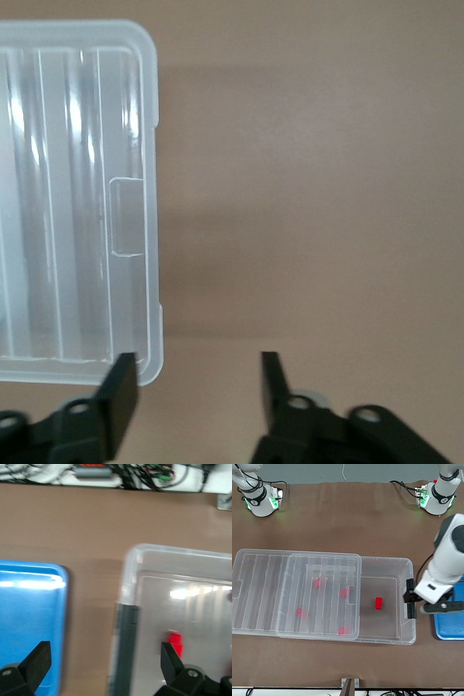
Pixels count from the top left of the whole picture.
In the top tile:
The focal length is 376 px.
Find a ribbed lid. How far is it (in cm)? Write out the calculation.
Pixel: (37, 193)
Edge pixels: (37, 22), (37, 382)
Size in pixels = 382 - 22 = 360 px
Actual size ~ 40.2 cm
Depth = focal length * actual size / size in pixels = 376 * 40.2 / 360 = 42.0 cm
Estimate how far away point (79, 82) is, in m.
0.40
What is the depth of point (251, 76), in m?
0.54
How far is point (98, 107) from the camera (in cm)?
39.9
